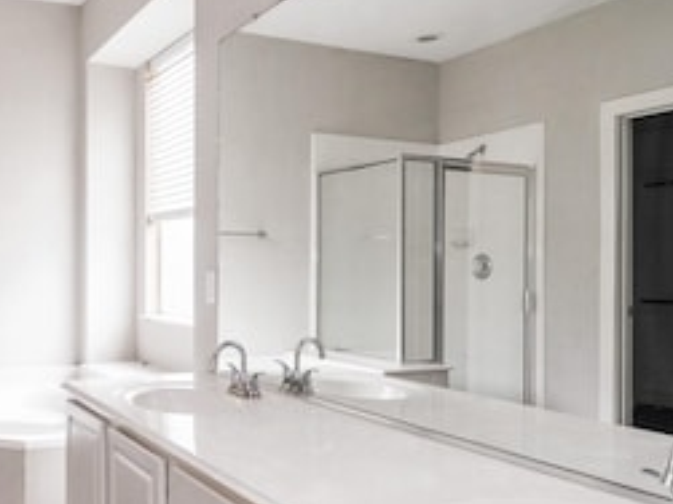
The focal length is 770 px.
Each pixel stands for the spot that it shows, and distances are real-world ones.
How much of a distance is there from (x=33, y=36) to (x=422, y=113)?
3047 mm

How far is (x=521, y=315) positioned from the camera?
62.8 inches

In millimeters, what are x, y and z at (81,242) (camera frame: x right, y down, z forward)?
(-1436, -53, 4135)

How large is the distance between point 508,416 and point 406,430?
29cm

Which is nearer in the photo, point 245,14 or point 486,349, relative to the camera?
point 486,349

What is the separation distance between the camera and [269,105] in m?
2.35

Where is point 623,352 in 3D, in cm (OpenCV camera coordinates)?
(46, 17, 142)

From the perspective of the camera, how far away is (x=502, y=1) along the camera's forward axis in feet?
5.45

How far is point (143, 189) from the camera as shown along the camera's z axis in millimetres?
4167

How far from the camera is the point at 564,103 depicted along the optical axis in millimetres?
1537

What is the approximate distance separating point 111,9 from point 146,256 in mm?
1310

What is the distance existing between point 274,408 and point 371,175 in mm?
662

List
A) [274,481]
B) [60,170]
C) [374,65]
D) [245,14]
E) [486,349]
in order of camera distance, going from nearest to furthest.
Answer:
[274,481] < [486,349] < [374,65] < [245,14] < [60,170]

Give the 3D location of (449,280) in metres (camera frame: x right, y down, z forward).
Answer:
(0.23, 0.06, 1.76)

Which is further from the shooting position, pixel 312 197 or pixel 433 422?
pixel 312 197

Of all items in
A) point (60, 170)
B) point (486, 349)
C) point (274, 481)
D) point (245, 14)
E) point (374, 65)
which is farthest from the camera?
point (60, 170)

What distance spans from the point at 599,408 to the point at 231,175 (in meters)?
1.45

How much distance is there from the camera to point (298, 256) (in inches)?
88.7

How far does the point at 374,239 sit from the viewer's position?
6.47 feet

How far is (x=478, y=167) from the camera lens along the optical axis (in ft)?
5.55

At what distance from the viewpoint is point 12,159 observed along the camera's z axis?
3967 mm

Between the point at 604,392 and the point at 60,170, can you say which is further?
the point at 60,170

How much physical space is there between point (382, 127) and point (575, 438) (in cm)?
83
